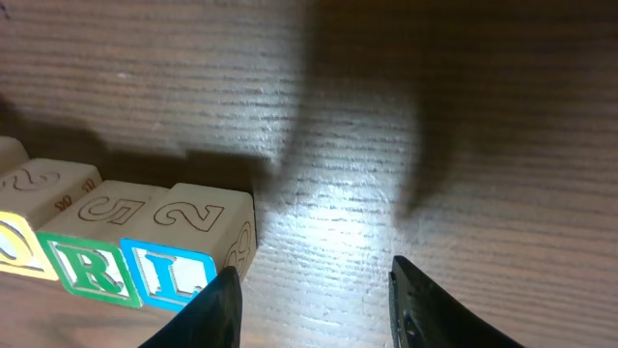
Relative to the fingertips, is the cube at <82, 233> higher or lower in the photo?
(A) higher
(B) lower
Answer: A
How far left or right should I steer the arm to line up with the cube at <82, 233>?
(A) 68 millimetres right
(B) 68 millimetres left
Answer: B
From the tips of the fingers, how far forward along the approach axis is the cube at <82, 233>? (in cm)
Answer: 0.6 centimetres
